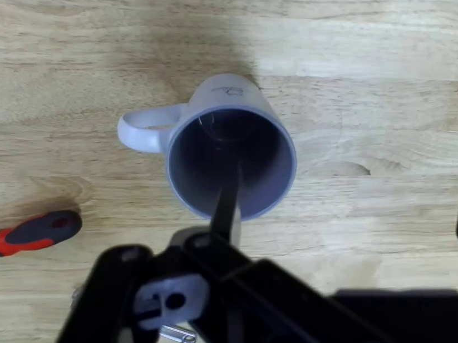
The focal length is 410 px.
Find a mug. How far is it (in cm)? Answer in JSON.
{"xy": [232, 137], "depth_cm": 38.1}
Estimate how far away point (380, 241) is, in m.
0.47
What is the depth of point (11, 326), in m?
0.45
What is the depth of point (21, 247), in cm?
37.8
